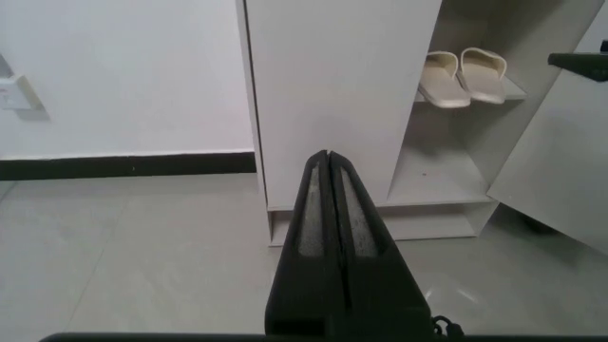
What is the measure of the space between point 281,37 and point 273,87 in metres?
0.074

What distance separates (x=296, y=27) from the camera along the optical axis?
1.343ft

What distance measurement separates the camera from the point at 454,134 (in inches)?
31.95

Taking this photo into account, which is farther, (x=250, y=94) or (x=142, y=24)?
(x=142, y=24)

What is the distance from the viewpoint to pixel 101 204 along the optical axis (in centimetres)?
83.0

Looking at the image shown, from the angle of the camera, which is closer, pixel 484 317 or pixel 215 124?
pixel 484 317

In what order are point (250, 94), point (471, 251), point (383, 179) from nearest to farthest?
point (250, 94) < point (383, 179) < point (471, 251)

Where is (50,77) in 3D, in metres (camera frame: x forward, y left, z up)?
(0.713, 0.582, 0.227)

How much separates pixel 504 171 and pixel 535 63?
204 mm

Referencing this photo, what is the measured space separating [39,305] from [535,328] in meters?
1.029

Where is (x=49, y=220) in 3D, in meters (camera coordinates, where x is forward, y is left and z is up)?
(0.795, 0.651, -0.118)

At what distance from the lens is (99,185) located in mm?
876

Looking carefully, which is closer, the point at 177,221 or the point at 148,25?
the point at 148,25

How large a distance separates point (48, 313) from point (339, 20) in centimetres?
79.1

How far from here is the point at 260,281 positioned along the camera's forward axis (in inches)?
27.09

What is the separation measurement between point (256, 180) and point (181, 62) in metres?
0.359

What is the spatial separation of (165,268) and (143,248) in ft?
0.278

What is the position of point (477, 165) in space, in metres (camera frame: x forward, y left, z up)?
(0.727, -0.416, 0.022)

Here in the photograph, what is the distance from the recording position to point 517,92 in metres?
0.565

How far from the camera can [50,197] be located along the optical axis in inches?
33.31

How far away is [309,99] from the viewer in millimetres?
481

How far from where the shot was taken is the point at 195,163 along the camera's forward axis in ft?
2.893

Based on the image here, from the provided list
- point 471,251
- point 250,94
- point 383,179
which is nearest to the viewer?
point 250,94
